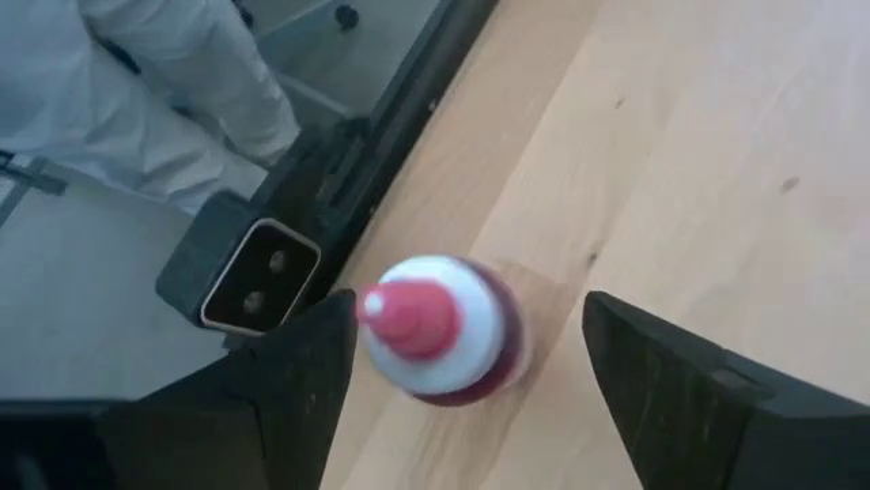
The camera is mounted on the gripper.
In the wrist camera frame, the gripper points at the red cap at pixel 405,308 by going up.
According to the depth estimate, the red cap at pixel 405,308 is 9 centimeters from the camera.
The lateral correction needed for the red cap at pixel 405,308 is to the left.
